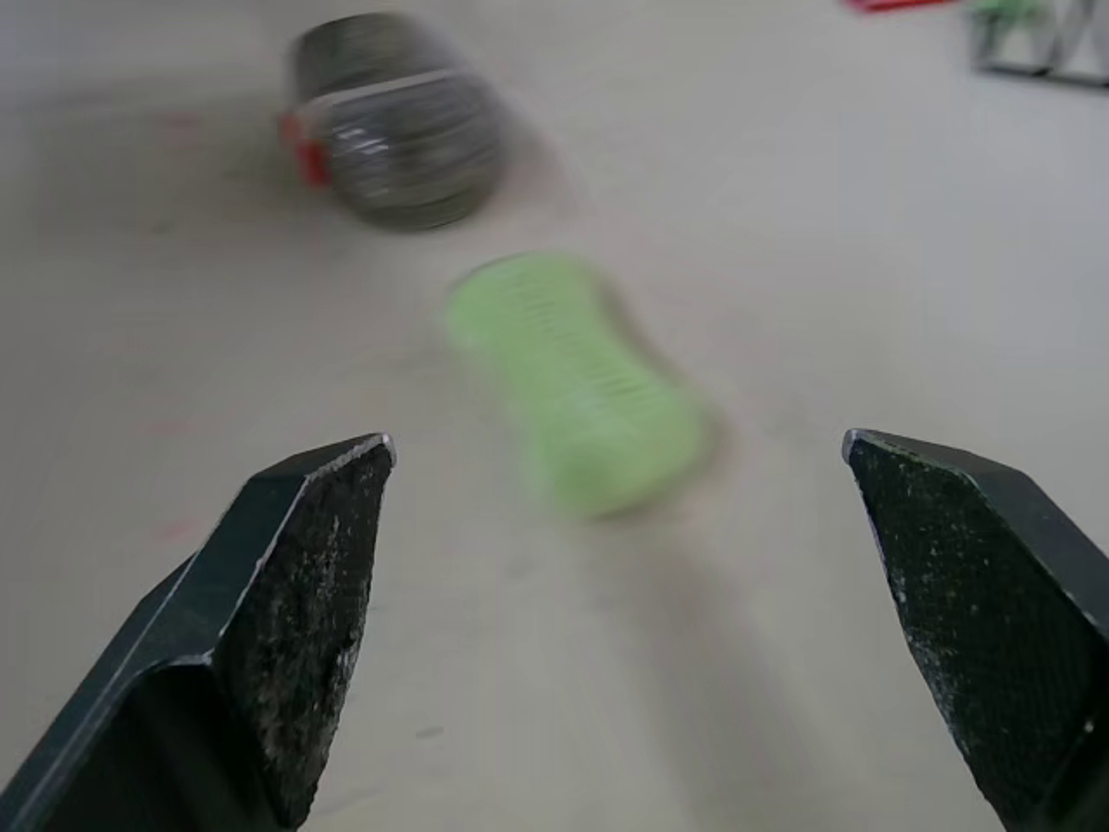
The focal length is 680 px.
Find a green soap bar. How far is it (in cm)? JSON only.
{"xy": [614, 432], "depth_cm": 18.5}
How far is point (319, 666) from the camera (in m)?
0.074
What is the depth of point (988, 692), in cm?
7.0
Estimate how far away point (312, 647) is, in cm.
7.2
